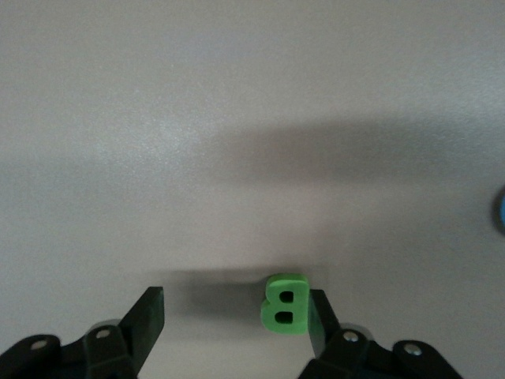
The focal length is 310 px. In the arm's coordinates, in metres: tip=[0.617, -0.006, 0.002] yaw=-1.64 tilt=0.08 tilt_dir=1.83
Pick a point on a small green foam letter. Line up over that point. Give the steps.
Small green foam letter: pixel (285, 308)
Spot straight below the gripper: (237, 304)
Gap right in the picture ≈ 0.027 m
Gap up in the picture ≈ 0.003 m
Picture right, in the arm's axes = (cos(yaw), sin(yaw)) = (cos(-1.64), sin(-1.64)) = (-0.069, -0.998)
Picture up, in the arm's axes = (-sin(yaw), cos(yaw)) = (0.998, -0.069)
Move = gap right · picture right + gap up · picture up = 0.027 · (-0.069, -0.998) + 0.003 · (0.998, -0.069) = (0.001, -0.027) m
Goal = tip + move = (0.617, -0.006) + (0.001, -0.027) = (0.618, -0.033) m
Length of the move = √(0.001² + (-0.027)²) = 0.027 m
Already lined up (within 0.02 m)? 0.027 ≥ 0.02, so no
